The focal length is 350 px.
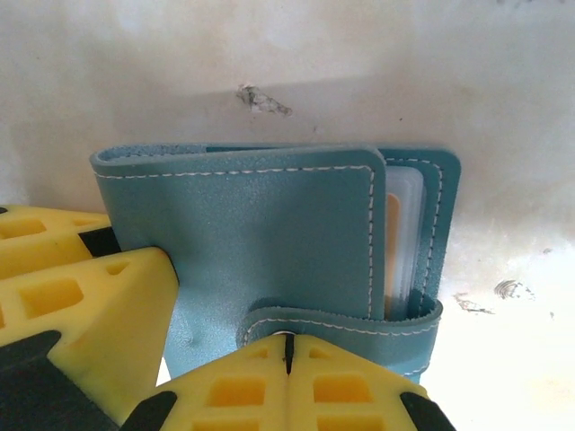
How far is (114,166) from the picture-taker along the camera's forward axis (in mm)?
80

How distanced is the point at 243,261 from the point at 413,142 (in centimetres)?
4.8

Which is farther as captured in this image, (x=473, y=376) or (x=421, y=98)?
(x=473, y=376)

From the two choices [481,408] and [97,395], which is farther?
[481,408]

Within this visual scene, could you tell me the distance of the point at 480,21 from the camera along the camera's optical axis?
0.065 meters

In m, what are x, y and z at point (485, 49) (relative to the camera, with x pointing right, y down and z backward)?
(0.038, -0.032, -0.067)

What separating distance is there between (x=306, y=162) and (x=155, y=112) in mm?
42

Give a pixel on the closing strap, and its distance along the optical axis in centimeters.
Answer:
(341, 321), 8.5 centimeters

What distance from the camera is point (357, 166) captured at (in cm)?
6.8

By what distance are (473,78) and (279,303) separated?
0.066m

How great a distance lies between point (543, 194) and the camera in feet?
0.259

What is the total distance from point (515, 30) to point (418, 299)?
6.1 cm

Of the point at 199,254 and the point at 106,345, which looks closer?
the point at 106,345

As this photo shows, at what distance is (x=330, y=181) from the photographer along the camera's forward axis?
0.070m

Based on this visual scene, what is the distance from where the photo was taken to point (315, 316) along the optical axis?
0.087 meters

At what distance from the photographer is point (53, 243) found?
0.282 ft

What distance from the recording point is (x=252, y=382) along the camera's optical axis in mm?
71

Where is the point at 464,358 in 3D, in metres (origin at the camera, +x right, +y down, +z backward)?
(0.055, 0.043, -0.108)
